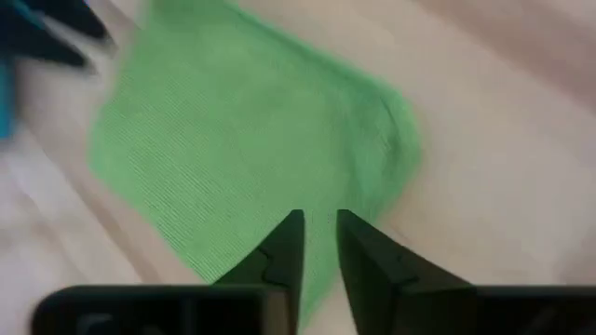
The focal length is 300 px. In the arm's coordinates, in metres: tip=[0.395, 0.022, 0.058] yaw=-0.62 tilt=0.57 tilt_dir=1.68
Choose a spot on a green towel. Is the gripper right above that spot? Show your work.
Green towel: at (249, 131)
Spot straight below the gripper: (360, 207)
Gap right in the image ≈ -0.069 m
Gap up in the image ≈ 0.047 m
Image right, in the arm's axes = (cos(yaw), sin(yaw)) = (cos(-0.62), sin(-0.62)) = (0.814, -0.581)
Image up, in the arm's axes = (-sin(yaw), cos(yaw)) = (0.581, 0.814)
Move = gap right × image right + gap up × image up = -0.069 × (0.814, -0.581) + 0.047 × (0.581, 0.814) = (-0.029, 0.078) m
New position = tip + move = (0.395, 0.022) + (-0.029, 0.078) = (0.366, 0.100) m
Distance to move = √((-0.029)² + 0.078²) = 0.083 m
Lined up (within 0.02 m)? 0.083 ≥ 0.02, so no
